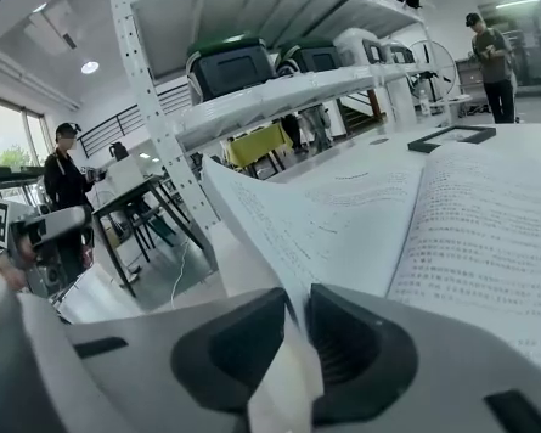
(1) Would you say point <339, 159> or point <347, 103> is farther from the camera?
A) point <339, 159>
B) point <347, 103>
Solution: B
(2) distance camera point <427, 117>
A) 2.084 m
B) 0.979 m
Solution: B
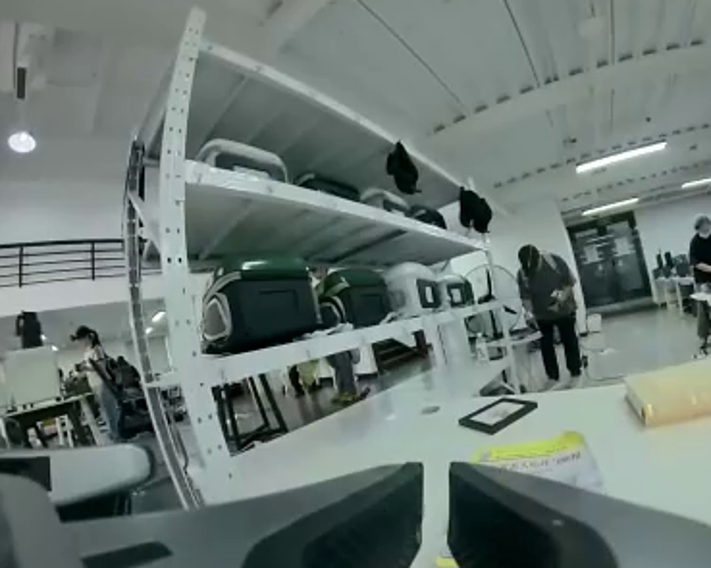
(3) Would you say point <193, 170> or point <540, 293> is farther from the camera?
A) point <193, 170>
B) point <540, 293>
Solution: B
(4) distance camera point <388, 309>
A) 0.677 m
B) 1.180 m
Solution: B
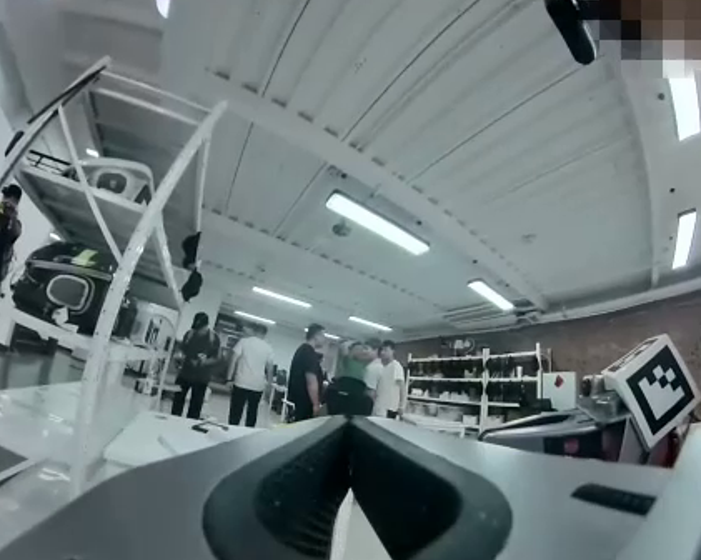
(5) Would you say point <293, 150> or point <380, 519> is farther from the camera?
A) point <293, 150>
B) point <380, 519>
Solution: A
(6) distance camera point <518, 262>
A) 0.721 m
B) 6.353 m
C) 1.489 m
D) 3.076 m
Solution: D
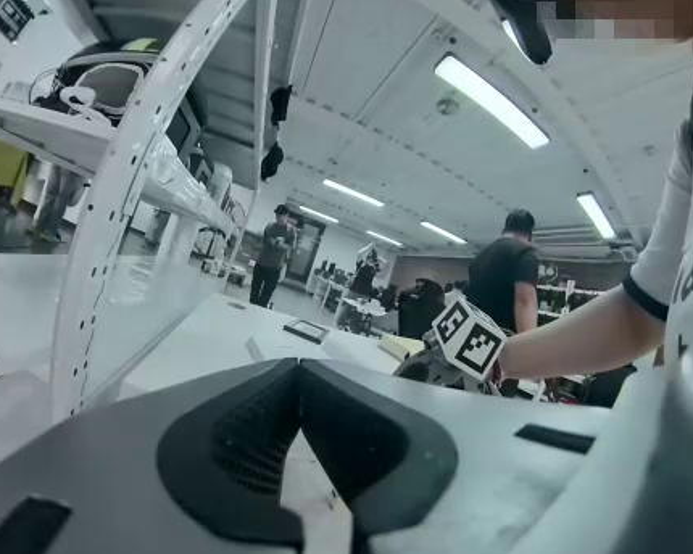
(7) Would you say point <108, 379> or point <144, 128> is farther from the camera?
A) point <144, 128>
B) point <108, 379>
Solution: B
(8) distance camera point <313, 282>
A) 4.633 m
B) 17.128 m
C) 32.933 m
D) 8.908 m
Solution: A
